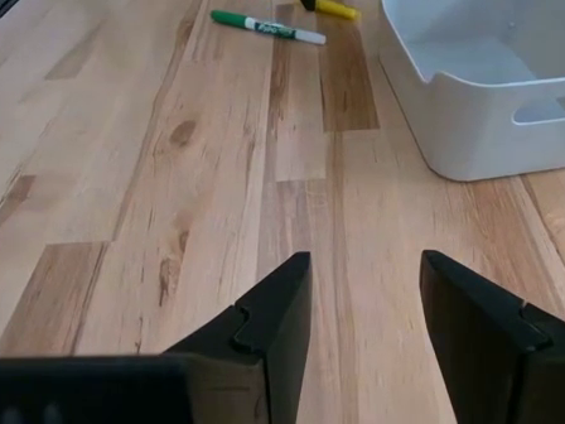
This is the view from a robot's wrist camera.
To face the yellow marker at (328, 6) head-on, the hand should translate 2 cm to the left and 9 cm up.
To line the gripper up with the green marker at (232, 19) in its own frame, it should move 12 cm to the left and 8 cm up.
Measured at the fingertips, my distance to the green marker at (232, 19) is 40 cm.
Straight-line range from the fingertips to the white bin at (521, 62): 33 cm.
